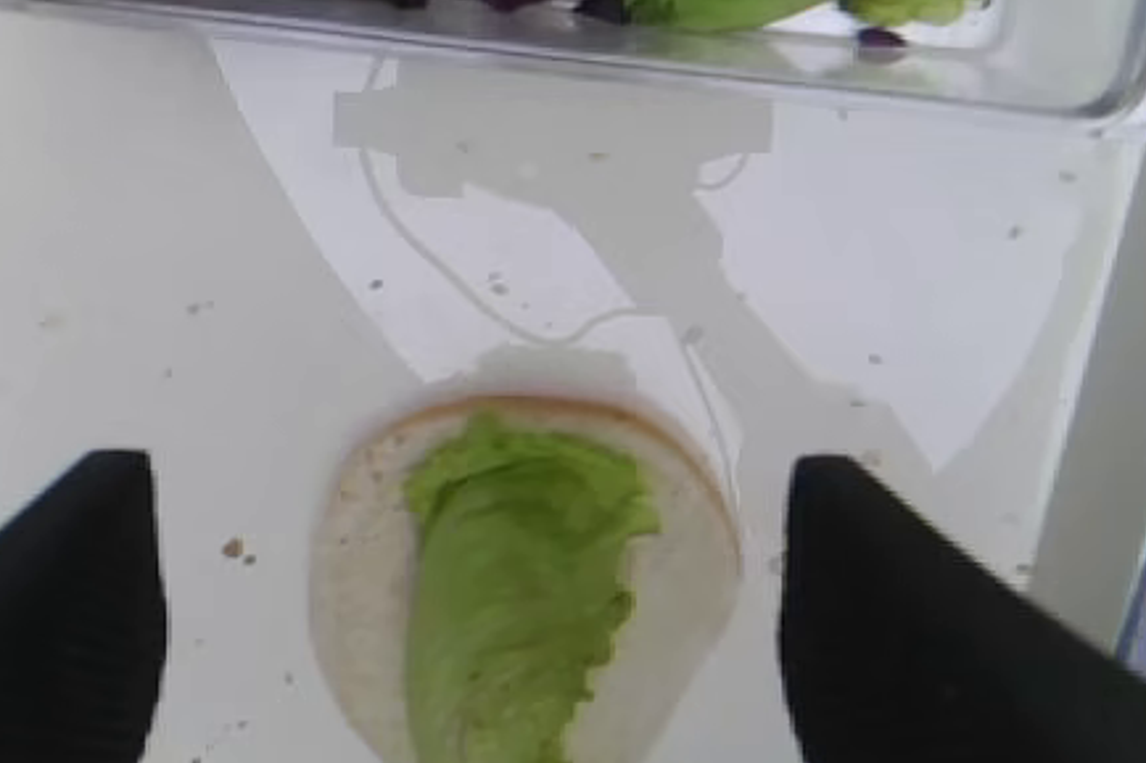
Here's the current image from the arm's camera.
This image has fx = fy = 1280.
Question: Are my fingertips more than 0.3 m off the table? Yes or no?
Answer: No

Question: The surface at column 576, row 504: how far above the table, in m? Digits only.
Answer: 0.028

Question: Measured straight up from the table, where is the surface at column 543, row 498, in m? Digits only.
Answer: 0.027

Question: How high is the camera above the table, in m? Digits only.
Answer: 0.254

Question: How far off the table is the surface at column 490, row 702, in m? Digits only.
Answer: 0.026

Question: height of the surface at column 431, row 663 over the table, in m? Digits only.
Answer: 0.023

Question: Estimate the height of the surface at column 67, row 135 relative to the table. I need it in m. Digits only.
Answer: 0.000

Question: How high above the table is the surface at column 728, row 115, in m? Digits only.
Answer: 0.000

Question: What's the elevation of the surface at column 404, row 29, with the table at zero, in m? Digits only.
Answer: 0.038

